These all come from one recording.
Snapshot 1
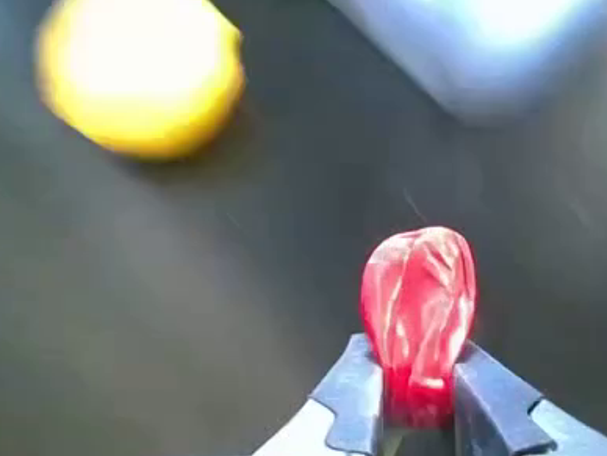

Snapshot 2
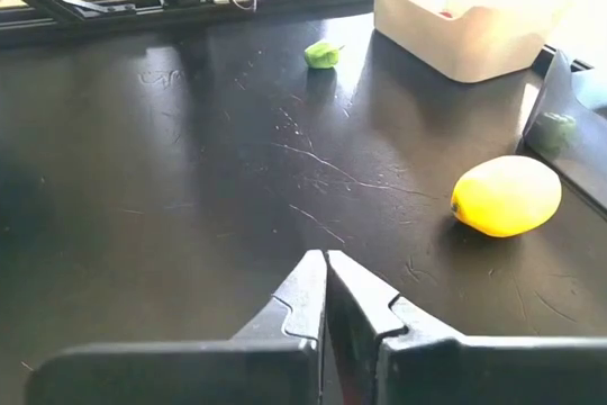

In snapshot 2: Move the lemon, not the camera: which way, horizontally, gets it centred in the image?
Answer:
Left.
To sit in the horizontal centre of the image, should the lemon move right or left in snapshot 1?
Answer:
Right.
